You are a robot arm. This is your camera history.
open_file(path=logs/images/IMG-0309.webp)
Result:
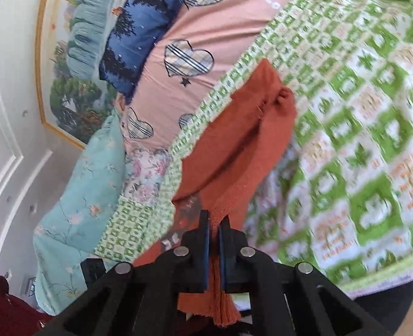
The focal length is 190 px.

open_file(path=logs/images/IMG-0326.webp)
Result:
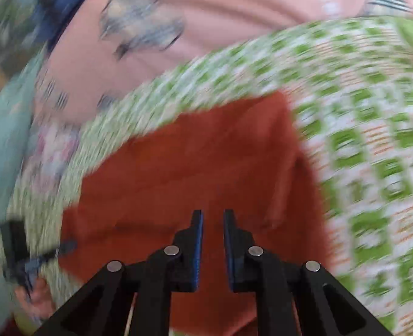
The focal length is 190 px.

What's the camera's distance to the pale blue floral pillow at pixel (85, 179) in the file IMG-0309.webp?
Around 87.4 centimeters
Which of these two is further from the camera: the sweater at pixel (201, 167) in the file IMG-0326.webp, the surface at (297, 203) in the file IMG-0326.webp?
The sweater at pixel (201, 167) in the file IMG-0326.webp
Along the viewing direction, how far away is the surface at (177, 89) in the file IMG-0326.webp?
Around 37.5 centimeters
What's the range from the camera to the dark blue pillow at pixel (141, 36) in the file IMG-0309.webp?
Around 61.2 centimeters
